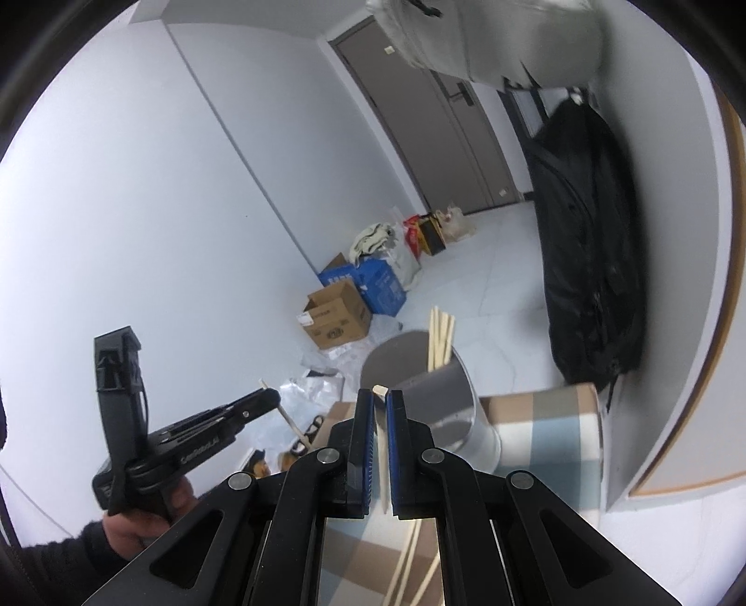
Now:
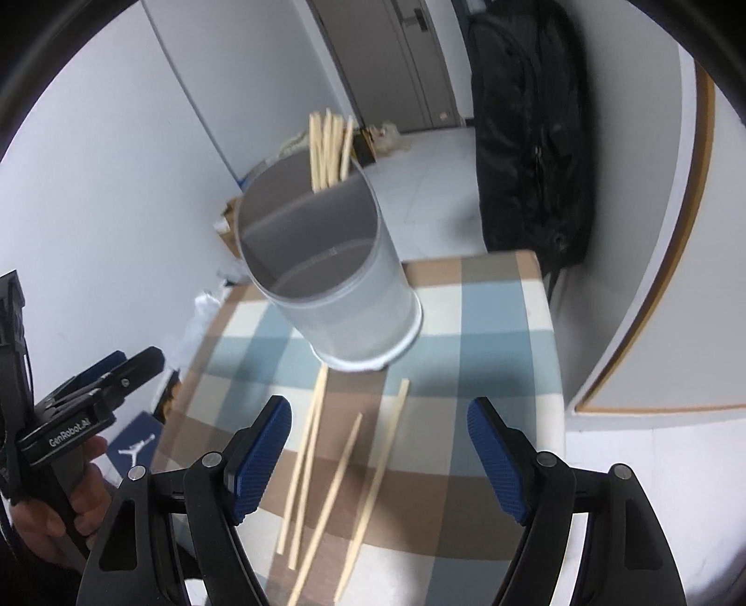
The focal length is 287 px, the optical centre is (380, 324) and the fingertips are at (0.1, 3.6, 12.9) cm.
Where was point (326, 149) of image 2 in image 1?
[435, 341]
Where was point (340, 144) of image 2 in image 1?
[446, 334]
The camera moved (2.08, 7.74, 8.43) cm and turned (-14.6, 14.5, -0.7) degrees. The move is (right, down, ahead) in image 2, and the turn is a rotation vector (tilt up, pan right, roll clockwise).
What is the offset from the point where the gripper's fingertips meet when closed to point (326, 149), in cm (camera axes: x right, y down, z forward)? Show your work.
In image 1: (435, 341)
Lens distortion: too large to triangulate
Depth by eye ≈ 19.0 cm
Right of the camera ≈ -4.3 cm
Down from the camera ≈ -13.6 cm
From the fingertips = (right, down, depth) - fingertips = (-4.3, -13.6, 19.0) - (0.1, 3.6, 12.9) = (-4.4, -17.2, 6.1) cm
Would closing now pinch that exact spot? no
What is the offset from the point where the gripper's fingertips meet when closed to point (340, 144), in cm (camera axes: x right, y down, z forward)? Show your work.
In image 1: (446, 334)
Lens distortion: too large to triangulate
Depth by eye ≈ 18.5 cm
Right of the camera ≈ -3.1 cm
Down from the camera ≈ -13.6 cm
From the fingertips = (right, down, depth) - fingertips = (-3.1, -13.6, 18.5) - (0.1, 3.6, 12.9) = (-3.2, -17.2, 5.6) cm
Would closing now pinch that exact spot? no
